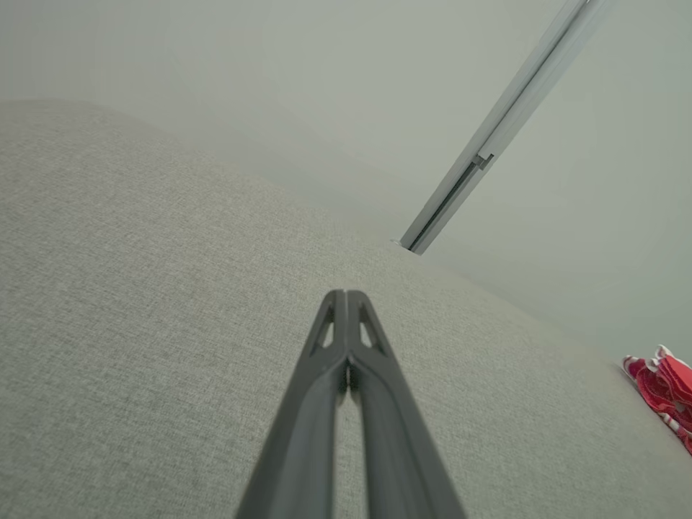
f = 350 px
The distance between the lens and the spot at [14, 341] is 163 millimetres.
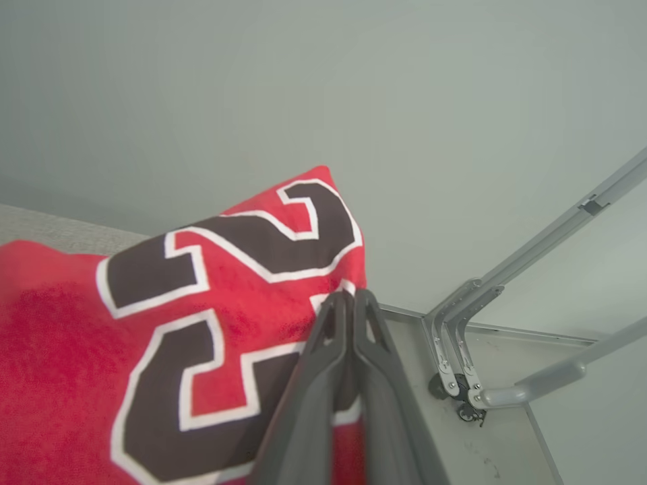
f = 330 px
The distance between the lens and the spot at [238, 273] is 96 millimetres.
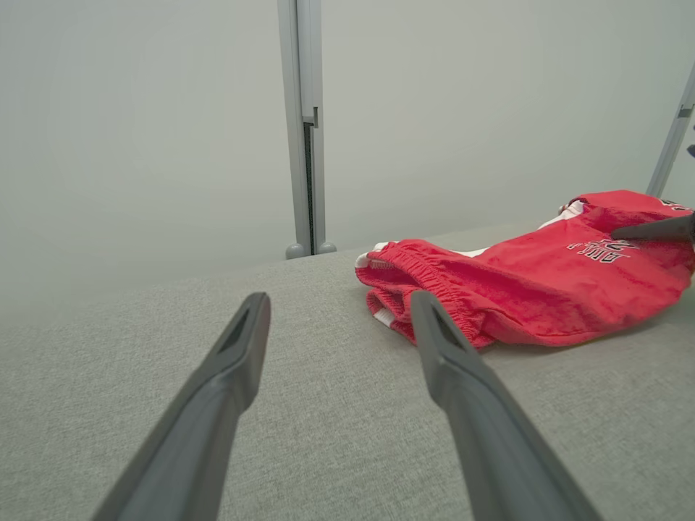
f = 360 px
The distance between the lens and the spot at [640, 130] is 927 millimetres.
